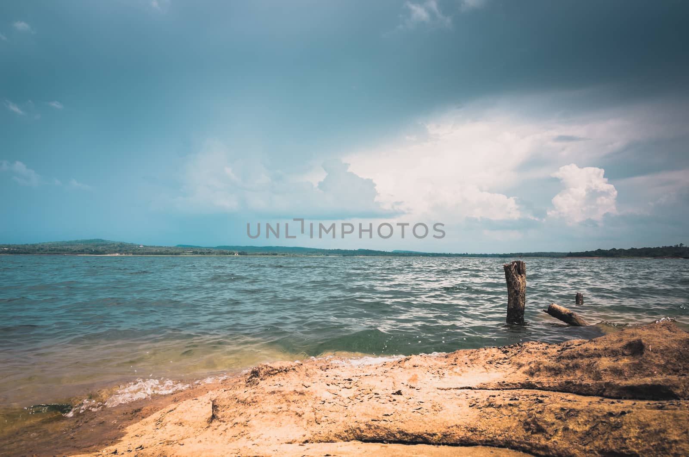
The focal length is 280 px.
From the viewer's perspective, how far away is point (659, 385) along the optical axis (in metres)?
2.85

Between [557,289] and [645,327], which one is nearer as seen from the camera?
[645,327]

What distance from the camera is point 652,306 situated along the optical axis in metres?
13.8

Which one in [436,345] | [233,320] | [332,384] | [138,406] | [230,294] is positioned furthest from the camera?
[230,294]

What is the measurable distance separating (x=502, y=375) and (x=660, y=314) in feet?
45.7

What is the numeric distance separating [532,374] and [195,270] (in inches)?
1907

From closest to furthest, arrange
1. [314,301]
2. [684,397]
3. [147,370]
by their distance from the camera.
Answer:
1. [684,397]
2. [147,370]
3. [314,301]

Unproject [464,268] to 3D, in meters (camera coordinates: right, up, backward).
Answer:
(20.97, -6.96, -49.56)

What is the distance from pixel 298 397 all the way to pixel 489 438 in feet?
7.84

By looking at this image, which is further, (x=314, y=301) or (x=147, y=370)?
(x=314, y=301)

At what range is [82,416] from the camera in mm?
5227

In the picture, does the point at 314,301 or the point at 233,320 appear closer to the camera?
the point at 233,320

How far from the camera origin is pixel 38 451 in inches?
163

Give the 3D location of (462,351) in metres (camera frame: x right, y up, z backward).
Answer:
(2.74, -2.85, -6.56)

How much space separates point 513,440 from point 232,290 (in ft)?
69.7

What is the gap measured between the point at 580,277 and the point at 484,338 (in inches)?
1143

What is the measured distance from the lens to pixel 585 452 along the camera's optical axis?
7.39 feet

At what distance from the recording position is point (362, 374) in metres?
5.17

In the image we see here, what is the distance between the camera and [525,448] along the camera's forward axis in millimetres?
2465

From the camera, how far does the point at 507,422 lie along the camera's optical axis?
9.02 ft

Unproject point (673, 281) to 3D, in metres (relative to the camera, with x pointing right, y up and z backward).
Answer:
(29.21, -4.69, -25.19)

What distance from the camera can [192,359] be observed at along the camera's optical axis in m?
8.10

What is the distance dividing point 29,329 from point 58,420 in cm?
879
